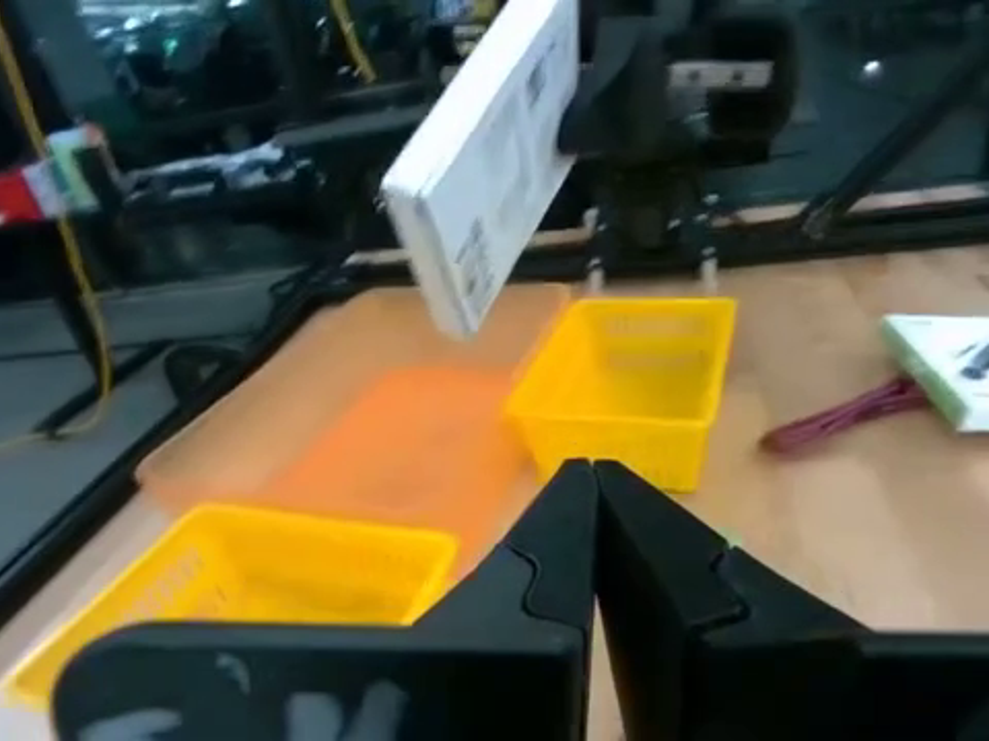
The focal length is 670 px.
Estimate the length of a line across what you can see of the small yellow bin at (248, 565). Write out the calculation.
True size ~ 16.1 cm
Edge pixels: (71, 620), (442, 533)
Size in the image = sqrt((442 - 71)**2 + (620 - 533)**2) = 381 px
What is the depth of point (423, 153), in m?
0.196
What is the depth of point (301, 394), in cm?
48.6
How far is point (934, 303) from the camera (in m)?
0.510
